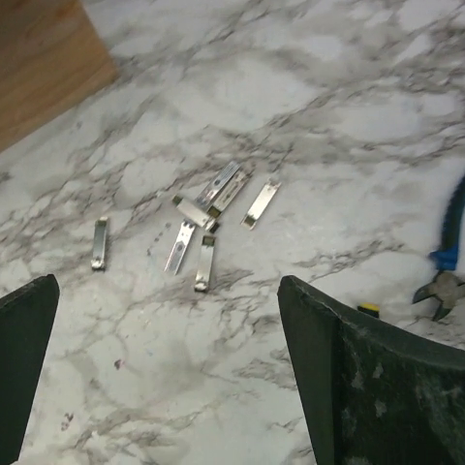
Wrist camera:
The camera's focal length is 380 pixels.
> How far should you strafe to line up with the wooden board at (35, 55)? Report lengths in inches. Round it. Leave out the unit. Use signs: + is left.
+7
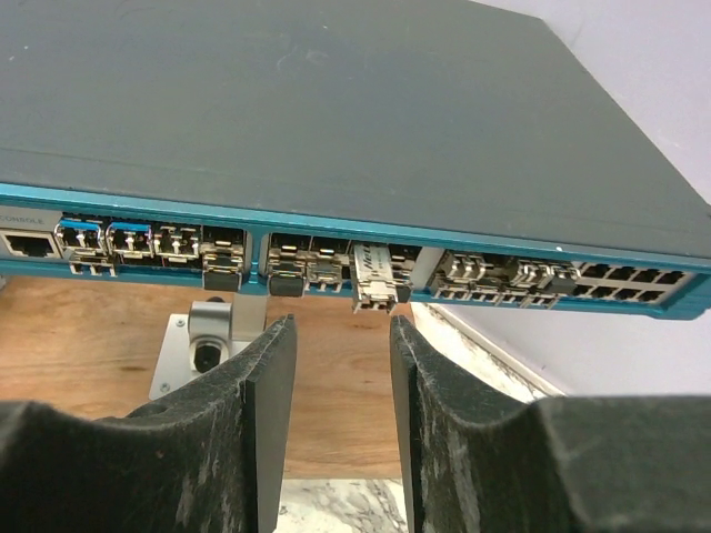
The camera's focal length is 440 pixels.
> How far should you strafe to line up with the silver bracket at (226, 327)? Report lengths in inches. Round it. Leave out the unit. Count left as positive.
+4
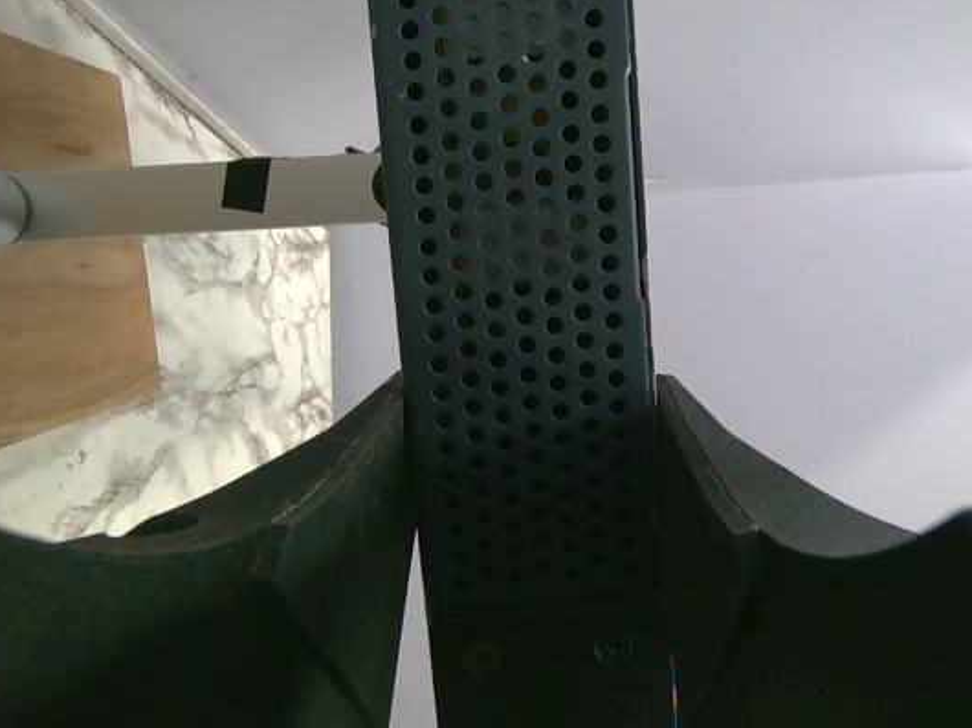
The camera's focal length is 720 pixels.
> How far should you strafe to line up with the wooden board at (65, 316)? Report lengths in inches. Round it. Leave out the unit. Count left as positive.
+11
